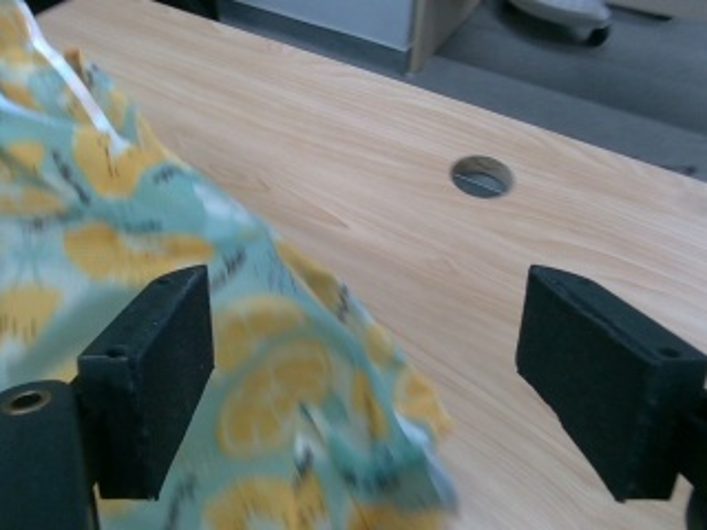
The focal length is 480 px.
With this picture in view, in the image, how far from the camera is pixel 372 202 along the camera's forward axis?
0.368 m

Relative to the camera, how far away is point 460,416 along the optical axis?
26.9cm

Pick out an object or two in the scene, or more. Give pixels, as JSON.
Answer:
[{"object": "cloth", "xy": [25, 255]}]

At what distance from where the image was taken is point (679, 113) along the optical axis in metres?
1.387

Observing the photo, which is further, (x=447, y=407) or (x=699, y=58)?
(x=699, y=58)

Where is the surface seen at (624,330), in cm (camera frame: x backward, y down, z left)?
(-7.5, 1.0, -4.1)

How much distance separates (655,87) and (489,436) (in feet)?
5.174

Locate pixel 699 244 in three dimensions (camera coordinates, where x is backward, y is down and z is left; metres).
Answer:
(-0.348, -0.015, -0.241)

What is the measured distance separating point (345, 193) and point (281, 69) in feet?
0.617

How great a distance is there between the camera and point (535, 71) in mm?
1509

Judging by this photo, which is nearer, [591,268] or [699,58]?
[591,268]

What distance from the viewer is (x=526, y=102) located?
1.410 m

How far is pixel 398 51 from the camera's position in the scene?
1455 mm

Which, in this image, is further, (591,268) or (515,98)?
(515,98)

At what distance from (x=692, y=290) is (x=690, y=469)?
1.012 feet

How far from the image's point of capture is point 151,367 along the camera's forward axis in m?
0.068

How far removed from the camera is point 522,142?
0.412 m

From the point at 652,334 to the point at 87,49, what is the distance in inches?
23.30
